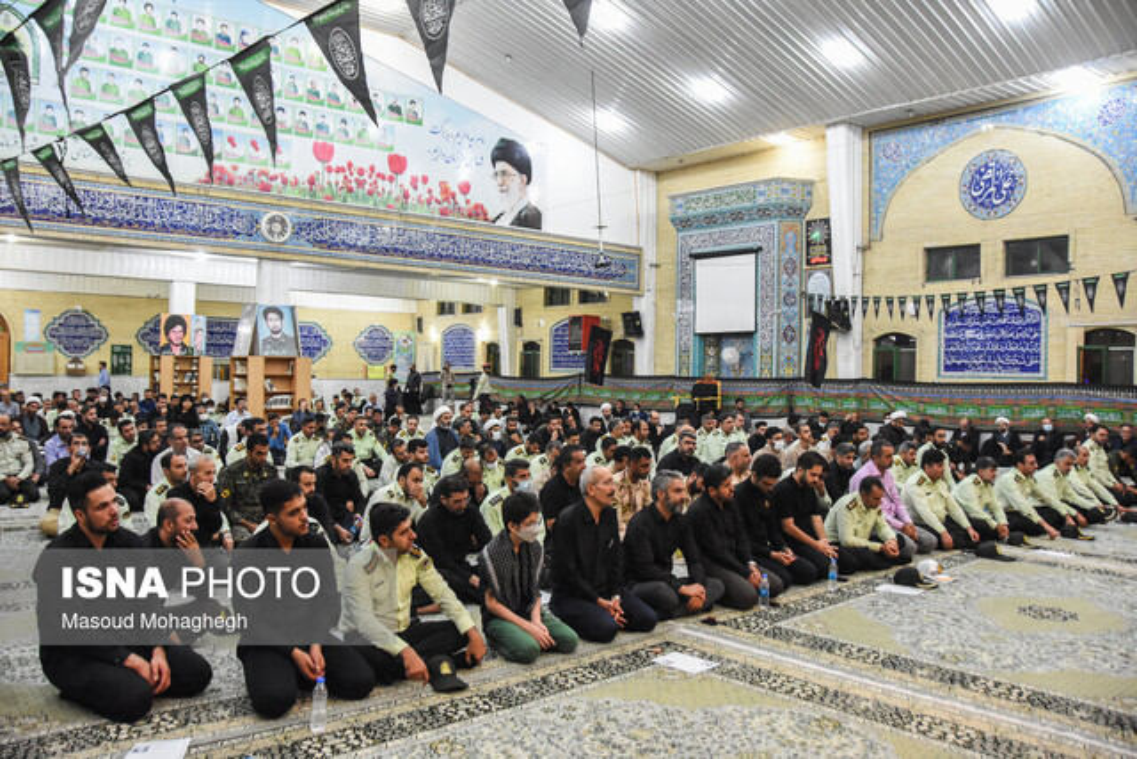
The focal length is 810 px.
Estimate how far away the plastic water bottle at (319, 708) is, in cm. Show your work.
Opposite edges: (319, 676), (317, 733)
Real span ≈ 18.9 cm
Apparent span = √((319 − 317)² + (733 − 676)²) = 57 px
Distance from the camera = focal length × real span ÷ apparent span = 810 × 18.9 ÷ 57 = 268.6 cm
